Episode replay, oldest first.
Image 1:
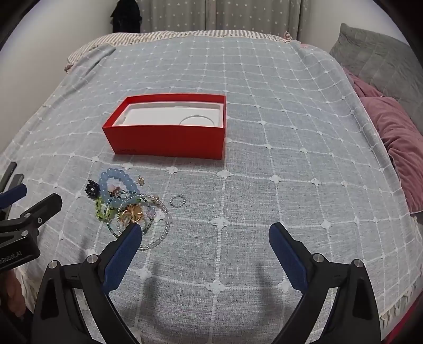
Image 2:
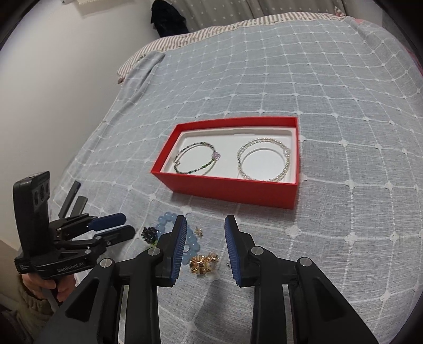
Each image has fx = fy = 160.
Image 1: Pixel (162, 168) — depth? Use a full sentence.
The distance between the lens and pixel (162, 168) is 0.224 metres.
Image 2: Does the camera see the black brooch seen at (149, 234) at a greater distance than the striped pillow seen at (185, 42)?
No.
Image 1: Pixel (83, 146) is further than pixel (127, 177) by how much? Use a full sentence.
The front-to-back separation from pixel (127, 177) back to pixel (83, 146) is 0.042 metres.
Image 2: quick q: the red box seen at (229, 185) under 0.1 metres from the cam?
No.
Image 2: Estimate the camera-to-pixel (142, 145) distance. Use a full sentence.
In camera coordinates, pixel (142, 145) has a depth of 0.381 metres.
